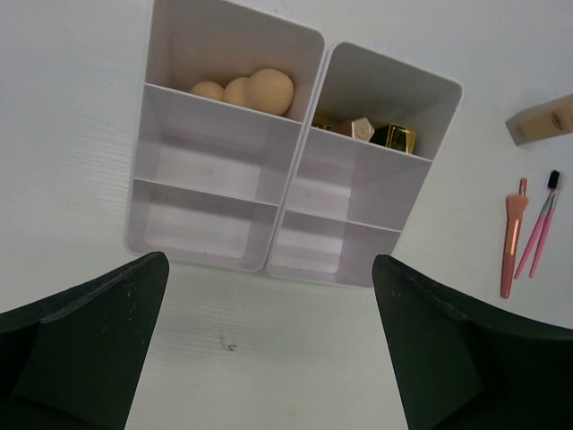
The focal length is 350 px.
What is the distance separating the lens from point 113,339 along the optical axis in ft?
0.339

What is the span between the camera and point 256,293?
0.318 metres

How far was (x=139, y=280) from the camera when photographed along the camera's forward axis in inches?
4.82

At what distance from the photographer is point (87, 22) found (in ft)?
0.926

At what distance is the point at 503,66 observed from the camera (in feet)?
1.292

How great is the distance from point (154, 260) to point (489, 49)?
43.1 cm

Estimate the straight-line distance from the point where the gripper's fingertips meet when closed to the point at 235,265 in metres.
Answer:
0.141

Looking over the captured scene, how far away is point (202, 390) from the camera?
12.02 inches

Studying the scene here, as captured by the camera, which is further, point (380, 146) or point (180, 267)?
point (180, 267)

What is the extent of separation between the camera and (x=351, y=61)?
0.699 ft

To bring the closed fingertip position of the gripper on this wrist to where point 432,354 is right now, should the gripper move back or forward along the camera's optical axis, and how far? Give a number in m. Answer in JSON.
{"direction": "back", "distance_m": 0.058}

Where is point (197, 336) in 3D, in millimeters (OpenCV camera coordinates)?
(-75, 101, 304)

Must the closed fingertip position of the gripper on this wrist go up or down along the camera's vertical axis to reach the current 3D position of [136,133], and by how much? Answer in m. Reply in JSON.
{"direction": "up", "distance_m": 0.066}

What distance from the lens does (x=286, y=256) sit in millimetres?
323

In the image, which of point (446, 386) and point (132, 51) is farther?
point (132, 51)

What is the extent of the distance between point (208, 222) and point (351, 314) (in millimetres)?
165

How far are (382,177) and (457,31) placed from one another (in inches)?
8.77

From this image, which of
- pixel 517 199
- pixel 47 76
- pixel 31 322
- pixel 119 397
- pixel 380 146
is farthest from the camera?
pixel 517 199

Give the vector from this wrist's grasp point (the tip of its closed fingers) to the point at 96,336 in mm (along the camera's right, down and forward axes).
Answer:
(-45, 15, -55)

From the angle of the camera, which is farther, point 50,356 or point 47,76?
point 47,76

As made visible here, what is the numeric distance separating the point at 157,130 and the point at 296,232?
14.8cm

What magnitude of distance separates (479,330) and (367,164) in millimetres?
207

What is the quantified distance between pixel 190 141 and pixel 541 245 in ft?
1.334

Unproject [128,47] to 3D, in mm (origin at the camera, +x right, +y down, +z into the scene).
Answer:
(-130, -145, 290)

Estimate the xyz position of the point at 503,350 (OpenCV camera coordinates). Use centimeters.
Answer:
(4.0, 2.3, 6.2)

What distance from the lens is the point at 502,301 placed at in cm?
39.1

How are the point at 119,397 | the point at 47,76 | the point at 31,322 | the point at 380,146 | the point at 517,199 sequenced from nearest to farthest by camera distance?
1. the point at 31,322
2. the point at 119,397
3. the point at 380,146
4. the point at 47,76
5. the point at 517,199
